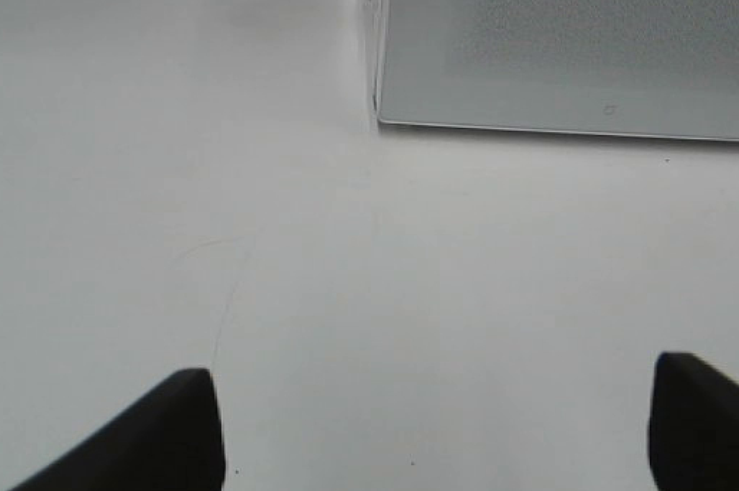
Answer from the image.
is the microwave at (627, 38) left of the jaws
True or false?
false
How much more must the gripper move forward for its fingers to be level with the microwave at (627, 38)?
approx. 39.3cm
